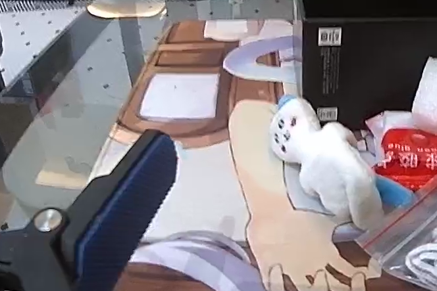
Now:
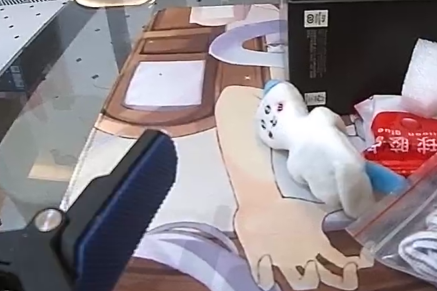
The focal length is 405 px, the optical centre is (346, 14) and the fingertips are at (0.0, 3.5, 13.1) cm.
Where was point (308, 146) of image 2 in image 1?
[320, 160]
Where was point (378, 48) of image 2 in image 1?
[390, 65]
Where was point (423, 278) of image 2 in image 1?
[429, 288]
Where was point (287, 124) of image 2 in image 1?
[299, 138]
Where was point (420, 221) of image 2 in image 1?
[427, 233]
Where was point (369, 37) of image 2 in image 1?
[381, 54]
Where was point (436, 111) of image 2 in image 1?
out of view
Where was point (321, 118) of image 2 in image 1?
[333, 133]
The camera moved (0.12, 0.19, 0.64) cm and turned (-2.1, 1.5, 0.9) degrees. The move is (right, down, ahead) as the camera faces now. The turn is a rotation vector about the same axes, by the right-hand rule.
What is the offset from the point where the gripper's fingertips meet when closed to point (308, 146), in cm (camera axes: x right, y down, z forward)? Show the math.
Match in image 1: (320, 160)
Lens distortion: small
Without the rotation = (320, 160) rotated by (2.1, -1.5, -0.9) degrees = (312, 144)
Disparity in x = 312 - 308 = 4 px, too small to triangulate
Estimated depth ~ 17.3 cm
Right of the camera ~ -1.7 cm
Down from the camera ~ 5.9 cm
Offset = (right, down, depth) - fingertips = (-1.7, 5.9, 17.3) - (0.0, 3.5, 13.1) = (-1.7, 2.4, 4.2) cm
If I closed now, would that point be between the fingertips? no
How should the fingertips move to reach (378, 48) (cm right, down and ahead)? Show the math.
Match in image 1: (390, 65)
Lens distortion: small
Without the rotation = (390, 65) rotated by (2.1, -1.5, -0.9) degrees = (380, 49)
Disparity in x = 380 - 378 = 2 px, too small to triangulate
Estimated depth ~ 23.3 cm
Right of the camera = (x - centre x) * depth / focal length = (378 - 346) * 23.3 / 405 = 1.8 cm
Down from the camera = (y - centre y) * depth / focal length = (48 - 14) * 23.3 / 405 = 2.0 cm
Offset = (right, down, depth) - fingertips = (1.8, 2.0, 23.3) - (0.0, 3.5, 13.1) = (1.8, -1.5, 10.2) cm
If I closed now, would that point be between the fingertips? no
